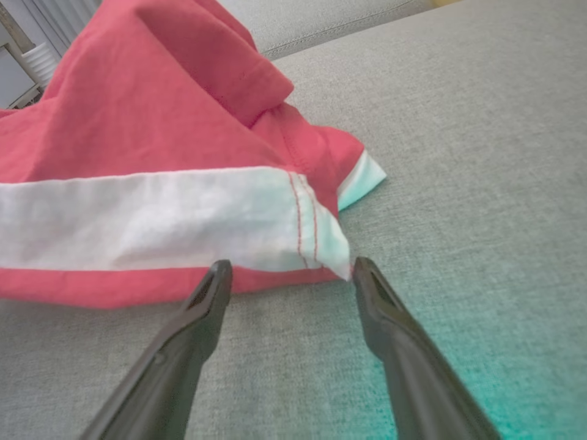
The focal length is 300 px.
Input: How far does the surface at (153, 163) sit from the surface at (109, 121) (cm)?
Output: Roughly 2.3 centimeters.
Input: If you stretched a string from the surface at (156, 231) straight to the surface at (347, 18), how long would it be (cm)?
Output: Roughly 51.2 centimeters.
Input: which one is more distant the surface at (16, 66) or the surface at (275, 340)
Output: The surface at (16, 66).
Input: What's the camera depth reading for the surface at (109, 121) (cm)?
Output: Roughly 10.9 centimeters.
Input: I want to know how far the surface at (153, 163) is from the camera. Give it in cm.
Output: Roughly 10.7 centimeters.
